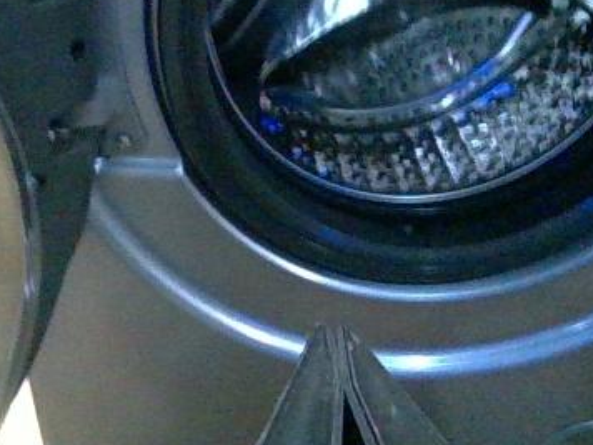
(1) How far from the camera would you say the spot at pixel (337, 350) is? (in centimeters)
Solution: 9.1 centimeters
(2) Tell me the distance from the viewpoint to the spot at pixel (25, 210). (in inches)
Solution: 10.4 inches
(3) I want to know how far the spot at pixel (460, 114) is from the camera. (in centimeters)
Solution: 86.2 centimeters
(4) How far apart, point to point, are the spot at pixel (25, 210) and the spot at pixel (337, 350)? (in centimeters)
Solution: 21.0 centimeters
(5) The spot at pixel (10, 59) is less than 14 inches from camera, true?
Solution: Yes
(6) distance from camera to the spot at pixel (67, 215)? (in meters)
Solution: 0.376 meters
